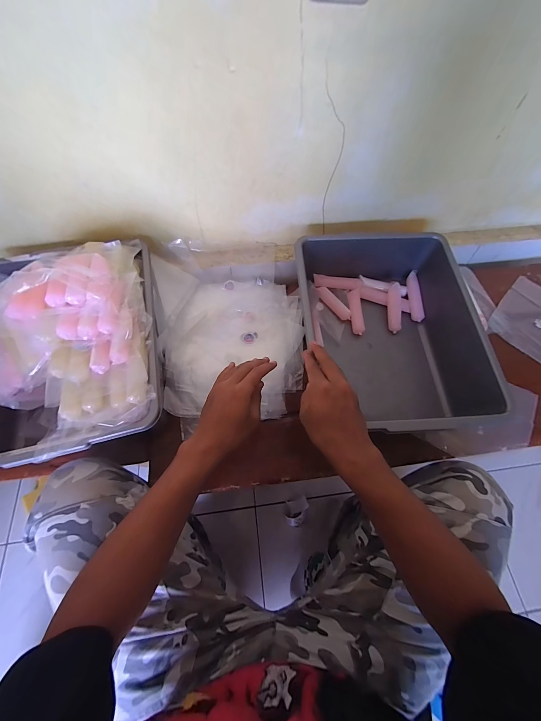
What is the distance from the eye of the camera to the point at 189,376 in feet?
1.810

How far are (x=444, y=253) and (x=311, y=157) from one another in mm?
314

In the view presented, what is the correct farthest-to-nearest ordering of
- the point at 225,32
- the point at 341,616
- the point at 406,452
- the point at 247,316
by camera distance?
the point at 247,316
the point at 406,452
the point at 341,616
the point at 225,32

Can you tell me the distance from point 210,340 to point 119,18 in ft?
1.448

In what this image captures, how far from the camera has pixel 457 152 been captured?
1.687 feet

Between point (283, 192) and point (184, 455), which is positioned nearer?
point (184, 455)

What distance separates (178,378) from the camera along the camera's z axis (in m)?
0.545

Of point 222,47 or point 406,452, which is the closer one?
point 222,47

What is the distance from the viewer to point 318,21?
348 mm

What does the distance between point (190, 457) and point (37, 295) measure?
327 millimetres

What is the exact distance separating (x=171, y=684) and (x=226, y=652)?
7.1 cm

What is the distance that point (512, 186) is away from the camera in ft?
1.947

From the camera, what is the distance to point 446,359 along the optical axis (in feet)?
1.788

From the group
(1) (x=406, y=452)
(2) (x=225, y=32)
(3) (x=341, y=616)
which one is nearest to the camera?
(2) (x=225, y=32)

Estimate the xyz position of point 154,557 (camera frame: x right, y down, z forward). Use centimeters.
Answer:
(-13.5, 23.0, 32.5)

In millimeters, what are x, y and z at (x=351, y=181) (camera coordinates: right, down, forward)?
(154, -342, 534)

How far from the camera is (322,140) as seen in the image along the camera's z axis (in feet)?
1.536

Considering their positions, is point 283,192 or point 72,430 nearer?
point 72,430

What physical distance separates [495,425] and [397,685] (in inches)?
16.70

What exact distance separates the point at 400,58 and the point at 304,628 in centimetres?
82.4

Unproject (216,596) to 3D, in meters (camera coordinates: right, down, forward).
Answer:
(-0.079, 0.349, 0.412)

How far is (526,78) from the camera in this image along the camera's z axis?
1.397ft

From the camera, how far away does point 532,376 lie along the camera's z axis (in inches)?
22.13
